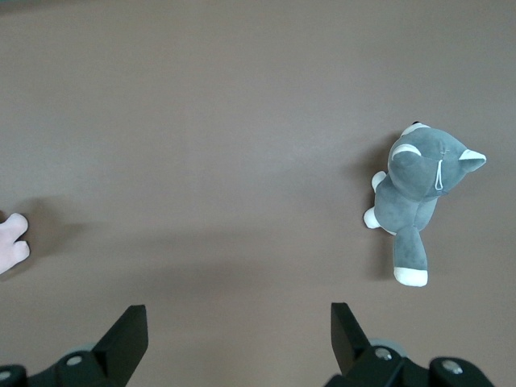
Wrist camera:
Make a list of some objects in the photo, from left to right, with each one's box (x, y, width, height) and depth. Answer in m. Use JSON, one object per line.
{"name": "pink plush toy", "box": [0, 214, 30, 60], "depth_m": 0.588}
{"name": "gray plush husky toy", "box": [364, 122, 122, 164], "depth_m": 0.465}

